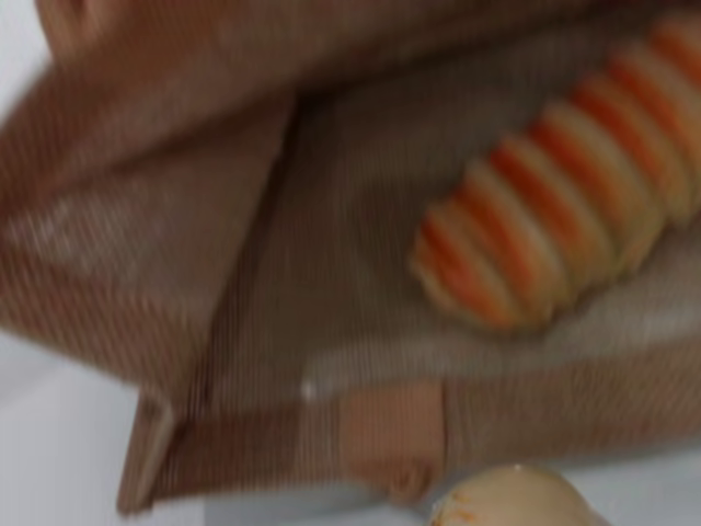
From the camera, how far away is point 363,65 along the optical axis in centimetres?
31.1

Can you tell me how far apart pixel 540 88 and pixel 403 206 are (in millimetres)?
78

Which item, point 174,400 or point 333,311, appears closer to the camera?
point 174,400

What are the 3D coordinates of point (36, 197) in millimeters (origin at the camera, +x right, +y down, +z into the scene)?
(-91, -19, 191)

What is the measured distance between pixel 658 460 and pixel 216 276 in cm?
16.8

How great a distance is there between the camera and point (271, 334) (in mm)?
268

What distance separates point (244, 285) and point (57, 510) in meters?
0.149

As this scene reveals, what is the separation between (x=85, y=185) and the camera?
0.668 ft

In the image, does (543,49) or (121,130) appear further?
(543,49)

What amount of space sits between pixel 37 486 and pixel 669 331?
295 mm

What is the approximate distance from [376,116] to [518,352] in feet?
0.443

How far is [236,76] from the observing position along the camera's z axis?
217 mm

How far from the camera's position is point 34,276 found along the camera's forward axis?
185 millimetres

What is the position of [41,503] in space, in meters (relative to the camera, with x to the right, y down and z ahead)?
(-0.153, 0.115, 0.324)

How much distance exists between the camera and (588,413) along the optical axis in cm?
22.7

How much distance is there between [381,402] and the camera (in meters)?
0.244

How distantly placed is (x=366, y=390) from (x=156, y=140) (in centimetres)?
11.6

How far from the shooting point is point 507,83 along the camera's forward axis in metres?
0.297

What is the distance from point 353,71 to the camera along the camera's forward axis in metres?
0.315

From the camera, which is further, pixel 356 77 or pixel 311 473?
pixel 356 77

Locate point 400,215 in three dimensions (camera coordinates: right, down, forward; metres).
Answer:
(0.019, -0.022, 0.291)
